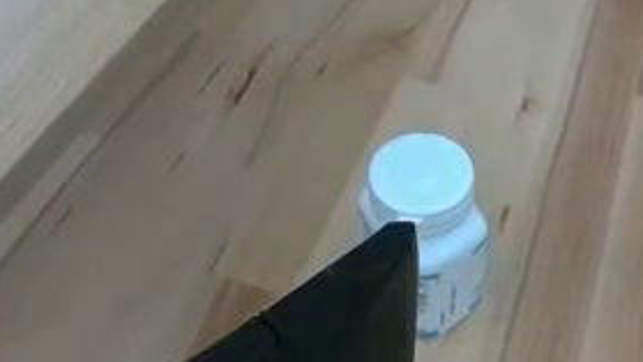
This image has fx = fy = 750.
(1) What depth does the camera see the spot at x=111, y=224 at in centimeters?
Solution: 38.2 centimetres
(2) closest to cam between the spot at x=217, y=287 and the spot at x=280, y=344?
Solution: The spot at x=280, y=344
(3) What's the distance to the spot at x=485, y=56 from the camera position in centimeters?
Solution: 42.9 centimetres
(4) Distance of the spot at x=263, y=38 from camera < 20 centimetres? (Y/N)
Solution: N
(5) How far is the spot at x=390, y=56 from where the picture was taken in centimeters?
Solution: 43.6 centimetres
